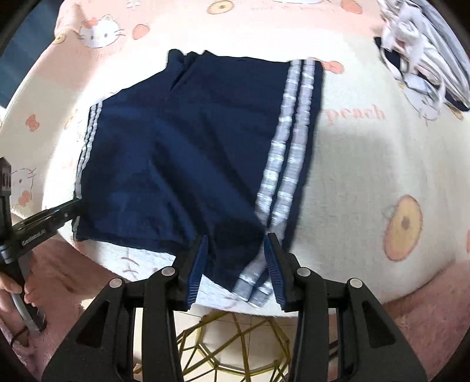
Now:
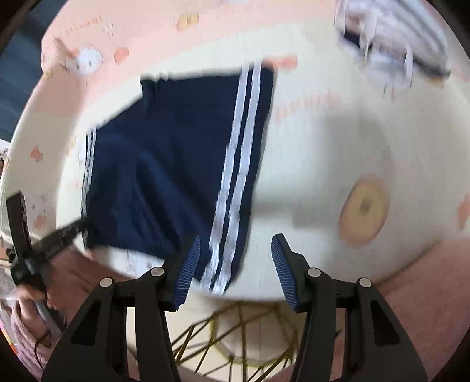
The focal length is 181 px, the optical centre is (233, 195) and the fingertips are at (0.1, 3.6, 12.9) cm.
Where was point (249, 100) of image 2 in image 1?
[302, 89]
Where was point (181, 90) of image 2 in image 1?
[218, 66]
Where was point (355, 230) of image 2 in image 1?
[396, 245]
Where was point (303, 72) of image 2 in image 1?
[349, 81]
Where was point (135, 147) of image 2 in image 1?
[155, 122]
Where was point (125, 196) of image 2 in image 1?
[135, 178]
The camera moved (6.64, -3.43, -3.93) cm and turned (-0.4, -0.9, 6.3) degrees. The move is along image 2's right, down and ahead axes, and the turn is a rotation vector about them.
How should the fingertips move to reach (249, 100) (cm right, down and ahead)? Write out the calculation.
Match in image 1: (302, 89)
Lens distortion: too large to triangulate
Depth ≈ 20.7 cm
Right of the camera ≈ 2.1 cm
Down from the camera ≈ -12.0 cm
From the fingertips = (right, down, depth) − fingertips = (2.1, -12.0, 20.7) − (0.1, 3.6, 12.9) = (2.0, -15.6, 7.8) cm
If I closed now, would that point be between the fingertips? no
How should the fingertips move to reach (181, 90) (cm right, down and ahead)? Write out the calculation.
Match in image 1: (218, 66)
Lens distortion: too large to triangulate
Depth ≈ 24.4 cm
Right of the camera ≈ -8.3 cm
Down from the camera ≈ -16.6 cm
From the fingertips = (right, down, depth) − fingertips = (-8.3, -16.6, 24.4) − (0.1, 3.6, 12.9) = (-8.4, -20.2, 11.5) cm
If I closed now, would that point be between the fingertips? no
